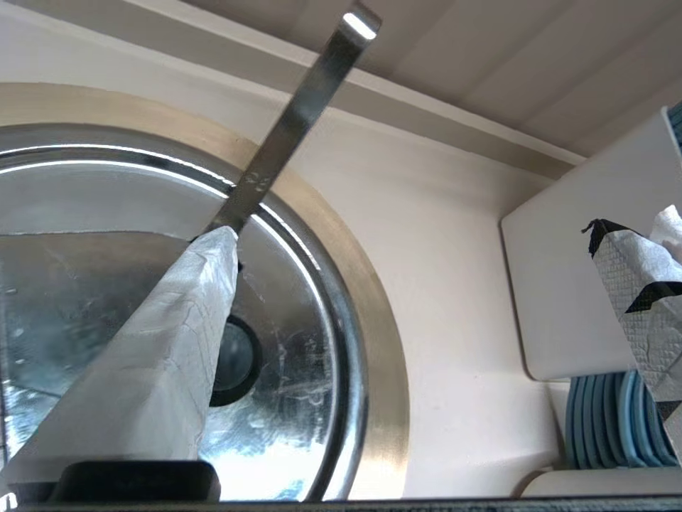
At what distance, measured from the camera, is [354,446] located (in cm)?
25.0

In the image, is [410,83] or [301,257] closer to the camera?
[301,257]

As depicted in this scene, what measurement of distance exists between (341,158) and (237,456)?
0.20m

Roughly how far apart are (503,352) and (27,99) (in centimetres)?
32.2

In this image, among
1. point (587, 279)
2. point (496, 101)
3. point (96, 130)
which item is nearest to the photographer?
point (96, 130)

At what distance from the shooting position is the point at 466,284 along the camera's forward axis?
1.108 feet

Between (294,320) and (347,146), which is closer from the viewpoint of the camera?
(294,320)

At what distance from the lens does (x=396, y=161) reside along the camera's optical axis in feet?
1.14

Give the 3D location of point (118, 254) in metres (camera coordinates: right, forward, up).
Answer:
(-0.103, 0.223, 0.001)

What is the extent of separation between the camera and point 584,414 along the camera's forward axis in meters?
0.31

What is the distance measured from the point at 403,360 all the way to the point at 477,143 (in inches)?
8.24

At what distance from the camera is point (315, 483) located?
232mm

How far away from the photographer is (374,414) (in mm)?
262

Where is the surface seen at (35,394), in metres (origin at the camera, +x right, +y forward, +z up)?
(-0.119, 0.190, -0.054)

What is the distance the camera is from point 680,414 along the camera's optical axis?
8.1 centimetres

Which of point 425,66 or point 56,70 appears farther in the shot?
point 425,66

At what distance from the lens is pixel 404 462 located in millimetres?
260

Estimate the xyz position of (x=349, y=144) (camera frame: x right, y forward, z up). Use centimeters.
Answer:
(0.7, 32.9, 7.9)

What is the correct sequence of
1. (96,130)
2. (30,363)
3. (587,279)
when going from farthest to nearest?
1. (587,279)
2. (96,130)
3. (30,363)

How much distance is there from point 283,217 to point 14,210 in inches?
4.93

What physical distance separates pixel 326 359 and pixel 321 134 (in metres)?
0.15

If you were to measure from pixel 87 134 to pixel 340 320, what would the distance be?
161mm

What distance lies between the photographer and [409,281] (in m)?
0.31
